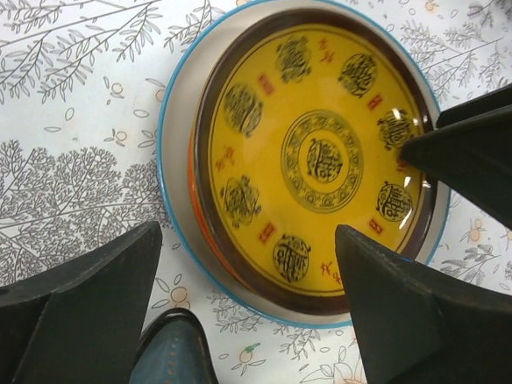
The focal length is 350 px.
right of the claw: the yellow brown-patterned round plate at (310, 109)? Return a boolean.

True

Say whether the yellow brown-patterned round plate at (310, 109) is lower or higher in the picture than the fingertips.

In the picture, the yellow brown-patterned round plate at (310, 109) appears higher than the fingertips.

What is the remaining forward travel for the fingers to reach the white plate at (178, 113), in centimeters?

Close to 6.7 cm.

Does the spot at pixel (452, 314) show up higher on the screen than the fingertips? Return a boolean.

False.

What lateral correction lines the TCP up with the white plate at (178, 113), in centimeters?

Maybe 3.7 cm to the left.

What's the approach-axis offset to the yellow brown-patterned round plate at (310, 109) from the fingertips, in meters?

About 0.067 m.

